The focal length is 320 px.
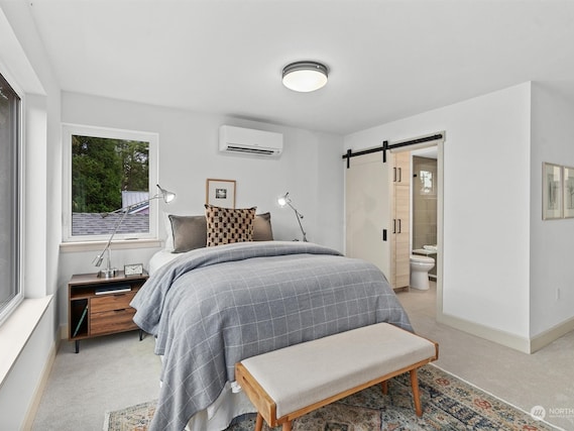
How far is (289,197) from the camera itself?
4.26m

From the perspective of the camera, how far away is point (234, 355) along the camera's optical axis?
1641mm

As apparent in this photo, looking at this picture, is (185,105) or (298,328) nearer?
(298,328)

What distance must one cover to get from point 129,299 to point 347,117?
302 cm

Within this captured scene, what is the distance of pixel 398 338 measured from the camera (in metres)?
1.85

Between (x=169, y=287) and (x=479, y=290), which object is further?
(x=479, y=290)

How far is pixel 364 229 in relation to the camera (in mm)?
4446

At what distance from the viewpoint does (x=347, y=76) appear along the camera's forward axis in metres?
2.63

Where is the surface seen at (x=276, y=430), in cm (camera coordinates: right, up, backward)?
(-6, -117, -174)

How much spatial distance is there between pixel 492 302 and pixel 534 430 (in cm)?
140

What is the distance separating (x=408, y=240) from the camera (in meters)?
4.62

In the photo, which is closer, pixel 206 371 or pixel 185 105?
pixel 206 371

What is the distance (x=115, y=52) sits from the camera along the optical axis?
227 centimetres

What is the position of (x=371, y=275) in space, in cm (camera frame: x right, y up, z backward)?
(59, -41, -222)

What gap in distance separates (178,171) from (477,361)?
3310 millimetres

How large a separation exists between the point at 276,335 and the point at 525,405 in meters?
1.61

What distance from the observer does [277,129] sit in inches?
164

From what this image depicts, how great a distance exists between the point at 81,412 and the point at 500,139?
3792 millimetres

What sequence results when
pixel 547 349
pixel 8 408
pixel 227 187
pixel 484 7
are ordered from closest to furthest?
pixel 8 408 < pixel 484 7 < pixel 547 349 < pixel 227 187

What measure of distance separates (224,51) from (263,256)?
1495 mm

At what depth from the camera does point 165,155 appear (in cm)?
344

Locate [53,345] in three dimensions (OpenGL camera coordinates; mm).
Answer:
(-1862, -1040, -2520)

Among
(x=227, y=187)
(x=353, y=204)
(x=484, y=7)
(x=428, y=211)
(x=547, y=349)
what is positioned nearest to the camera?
(x=484, y=7)
